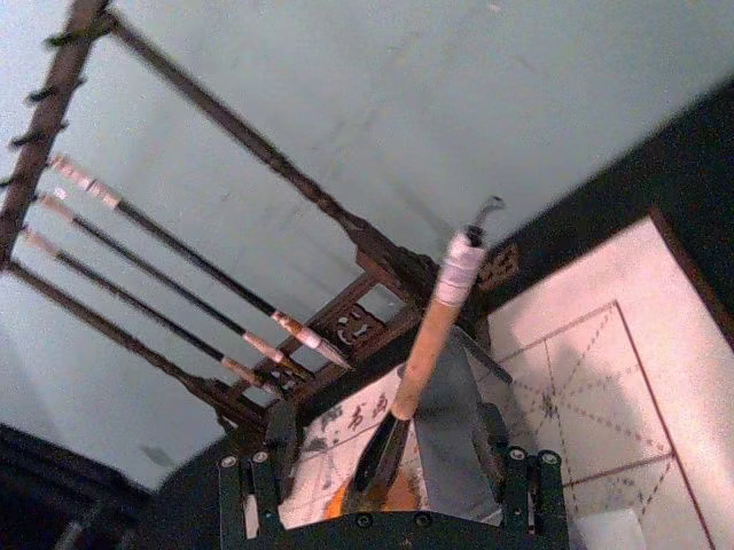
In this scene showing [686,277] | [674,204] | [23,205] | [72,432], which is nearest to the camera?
[686,277]

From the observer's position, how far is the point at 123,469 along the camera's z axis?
0.92 m

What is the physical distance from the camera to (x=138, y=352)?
423 millimetres

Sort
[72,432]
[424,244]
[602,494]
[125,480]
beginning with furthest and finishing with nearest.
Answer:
[125,480]
[72,432]
[424,244]
[602,494]

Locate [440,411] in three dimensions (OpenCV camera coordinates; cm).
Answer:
(4.1, 7.2, 23.9)

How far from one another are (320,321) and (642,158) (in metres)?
0.28

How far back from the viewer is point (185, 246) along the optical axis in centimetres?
33.2

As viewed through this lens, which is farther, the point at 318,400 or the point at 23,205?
the point at 318,400

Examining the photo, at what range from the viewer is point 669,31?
30.9 cm

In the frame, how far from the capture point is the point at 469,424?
8.45 inches

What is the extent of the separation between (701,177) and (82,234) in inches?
23.14

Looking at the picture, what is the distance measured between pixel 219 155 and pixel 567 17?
1.010 feet

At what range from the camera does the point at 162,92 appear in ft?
1.29

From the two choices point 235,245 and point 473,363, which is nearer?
point 473,363

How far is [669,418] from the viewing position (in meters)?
0.21

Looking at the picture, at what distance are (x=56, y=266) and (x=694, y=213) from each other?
0.65 m

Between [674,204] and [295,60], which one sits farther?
[295,60]

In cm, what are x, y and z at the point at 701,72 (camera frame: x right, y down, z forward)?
(24.1, -14.5, 32.0)

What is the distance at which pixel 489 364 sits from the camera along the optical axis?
29.0cm

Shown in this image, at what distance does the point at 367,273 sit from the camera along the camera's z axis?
1.084 feet

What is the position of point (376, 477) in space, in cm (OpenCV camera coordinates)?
(0.8, 12.5, 27.8)

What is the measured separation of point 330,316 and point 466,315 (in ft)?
0.35

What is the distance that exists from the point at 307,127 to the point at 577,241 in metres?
0.24
